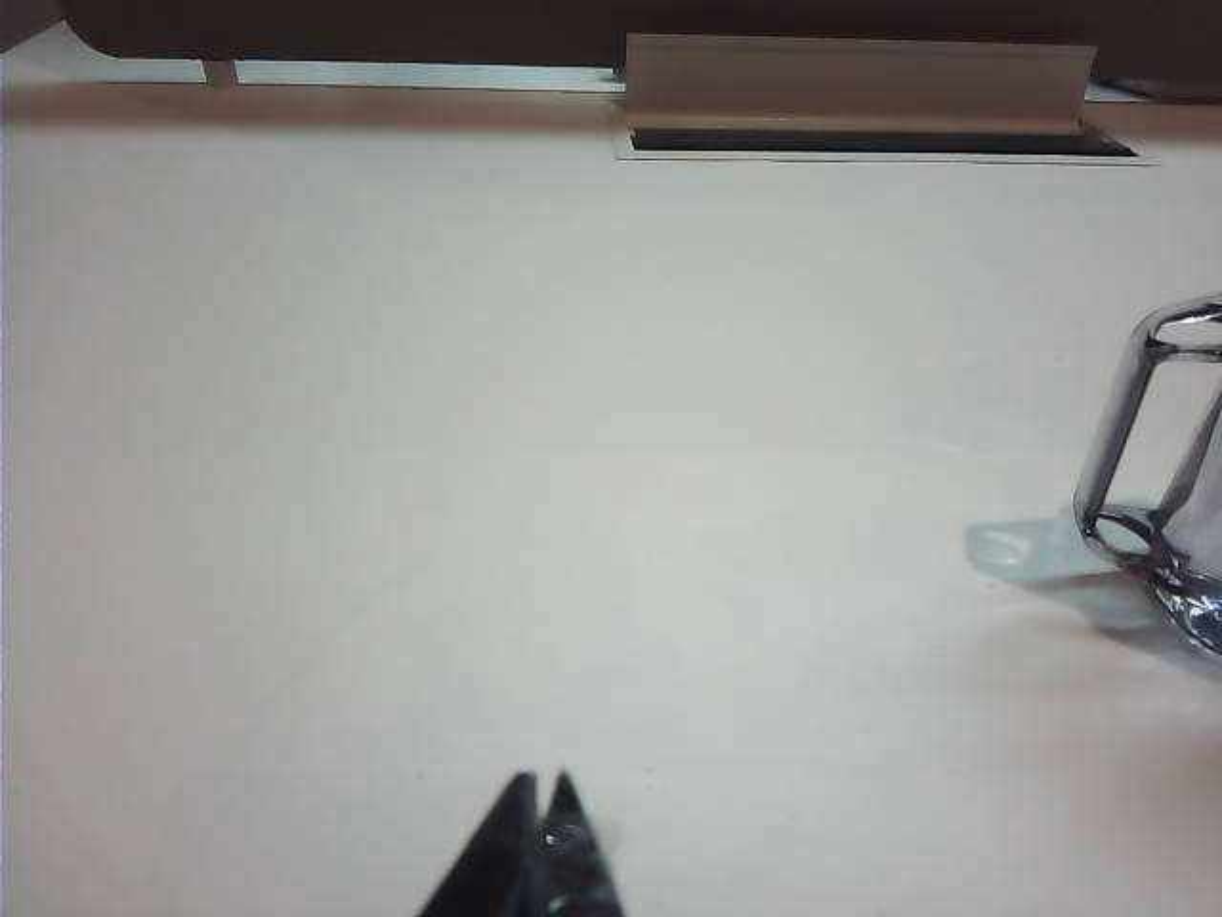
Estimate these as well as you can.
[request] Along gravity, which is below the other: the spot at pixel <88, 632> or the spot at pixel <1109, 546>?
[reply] the spot at pixel <88, 632>
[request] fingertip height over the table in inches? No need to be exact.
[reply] approx. 5 inches
